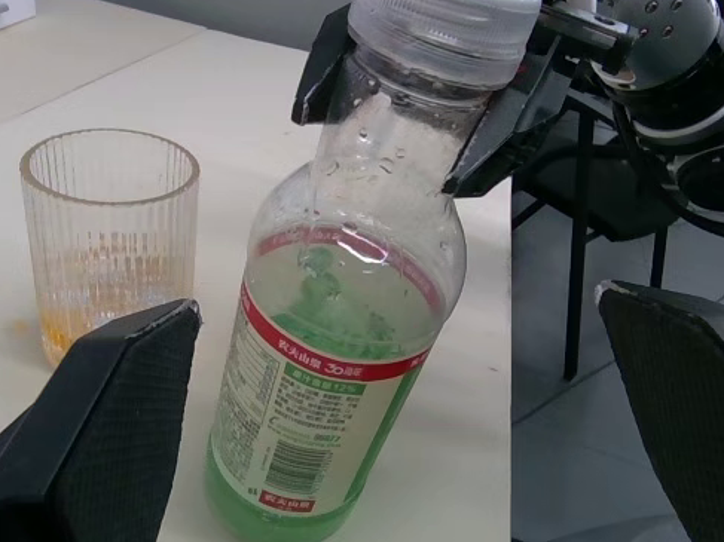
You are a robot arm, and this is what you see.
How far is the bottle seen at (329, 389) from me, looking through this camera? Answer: 166 mm.
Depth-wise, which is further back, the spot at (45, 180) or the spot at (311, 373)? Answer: The spot at (45, 180).
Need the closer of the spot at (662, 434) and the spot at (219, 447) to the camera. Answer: The spot at (662, 434).
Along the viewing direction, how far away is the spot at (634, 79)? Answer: 283 mm.
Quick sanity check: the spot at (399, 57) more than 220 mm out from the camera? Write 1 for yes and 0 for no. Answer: 0
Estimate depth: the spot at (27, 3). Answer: 595 mm.
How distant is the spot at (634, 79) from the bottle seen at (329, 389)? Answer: 221 mm.
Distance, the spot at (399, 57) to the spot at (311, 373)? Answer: 87 mm.
